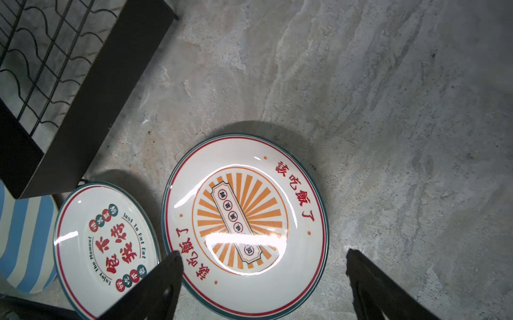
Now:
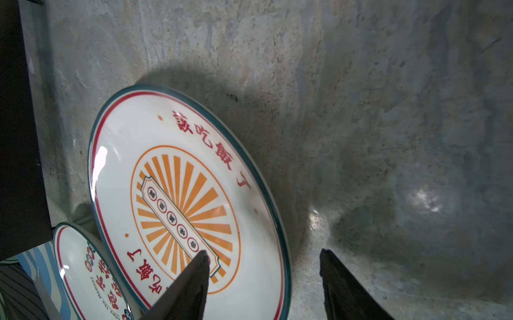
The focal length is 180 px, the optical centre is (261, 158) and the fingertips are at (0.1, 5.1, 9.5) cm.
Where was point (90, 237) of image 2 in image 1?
[139, 206]
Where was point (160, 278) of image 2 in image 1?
[198, 256]
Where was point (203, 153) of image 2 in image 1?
[284, 189]
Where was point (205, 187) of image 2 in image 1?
[273, 207]
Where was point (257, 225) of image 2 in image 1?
[306, 242]
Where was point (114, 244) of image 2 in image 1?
[168, 219]
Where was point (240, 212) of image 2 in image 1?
[293, 230]
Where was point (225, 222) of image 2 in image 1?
[278, 231]
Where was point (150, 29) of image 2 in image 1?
[273, 102]
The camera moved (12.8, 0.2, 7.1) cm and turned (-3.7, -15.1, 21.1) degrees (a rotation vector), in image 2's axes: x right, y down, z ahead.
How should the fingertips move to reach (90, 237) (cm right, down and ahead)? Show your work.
In image 1: (139, 206)
Lens distortion: small
With the camera's turn undone = (139, 206) rotated by (3.7, 15.1, -21.1) degrees = (219, 217)
Disparity in x = 219 − 90 = 129 px
Pixels from centre = 219 − 261 = -42 px
Depth = (focal length × move right − pixels from centre × move ahead) ÷ disparity = (180 × 12.8 − (-42) × 7.1) ÷ 129 = (2304 − (-298.2)) ÷ 129 = 2602.2 ÷ 129 = 20.2 cm
Right of the camera ≈ -19.2 cm
Down from the camera ≈ 8.3 cm
Offset = (right, down, depth) − fingertips = (-19.2, 8.3, 20.2) − (0.1, 5.1, 9.5) = (-19.3, 3.2, 10.7) cm
Between the fingers? no
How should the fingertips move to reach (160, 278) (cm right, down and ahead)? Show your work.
In image 1: (198, 256)
Lens distortion: small
With the camera's turn undone = (198, 256) rotated by (3.7, 15.1, -21.1) degrees = (282, 246)
Disparity in x = 282 − 160 = 122 px
Pixels from centre = 282 − 261 = 21 px
Depth = (focal length × move right − pixels from centre × move ahead) ÷ disparity = (180 × 12.8 − 21 × 7.1) ÷ 122 = (2304 − 149.1) ÷ 122 = 2154.9 ÷ 122 = 17.7 cm
Right of the camera ≈ -10.0 cm
Down from the camera ≈ 11.1 cm
Offset = (right, down, depth) − fingertips = (-10.0, 11.1, 17.7) − (0.1, 5.1, 9.5) = (-10.1, 6.0, 8.2) cm
Between the fingers? no
